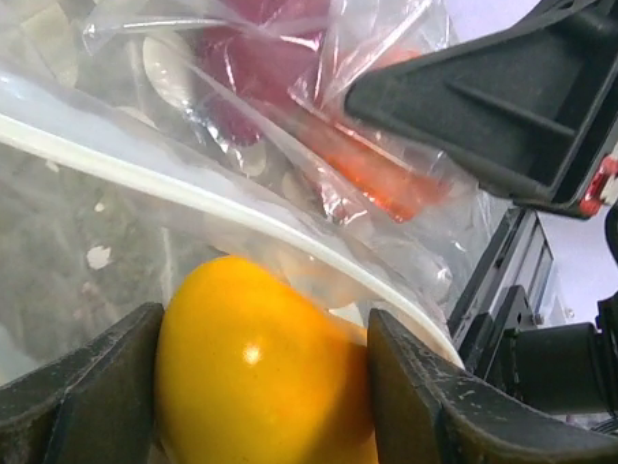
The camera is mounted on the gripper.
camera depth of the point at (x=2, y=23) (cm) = 14.7
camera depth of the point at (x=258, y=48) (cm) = 19.9
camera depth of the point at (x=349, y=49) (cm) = 20.1
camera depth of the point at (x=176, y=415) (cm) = 13.1
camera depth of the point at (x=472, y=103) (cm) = 19.6
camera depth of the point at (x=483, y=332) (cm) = 39.3
